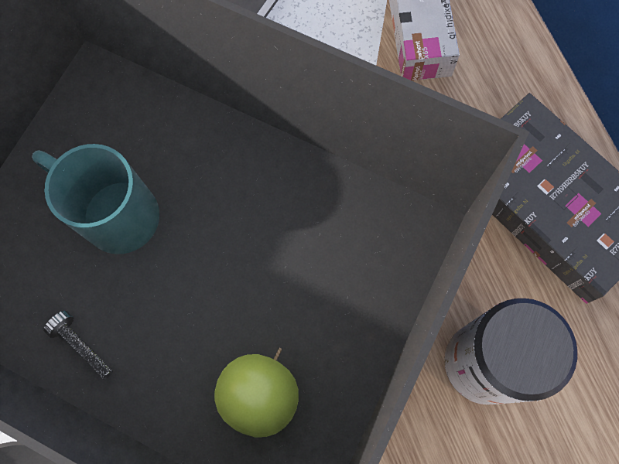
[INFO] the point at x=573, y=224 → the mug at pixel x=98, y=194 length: 40.2 cm
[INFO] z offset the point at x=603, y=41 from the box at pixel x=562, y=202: 27.0 cm
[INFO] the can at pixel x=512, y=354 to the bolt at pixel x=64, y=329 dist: 34.8 cm
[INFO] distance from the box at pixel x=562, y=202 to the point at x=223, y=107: 30.7 cm
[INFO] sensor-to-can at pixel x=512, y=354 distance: 42.2 cm
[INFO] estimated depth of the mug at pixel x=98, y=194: 58.1 cm
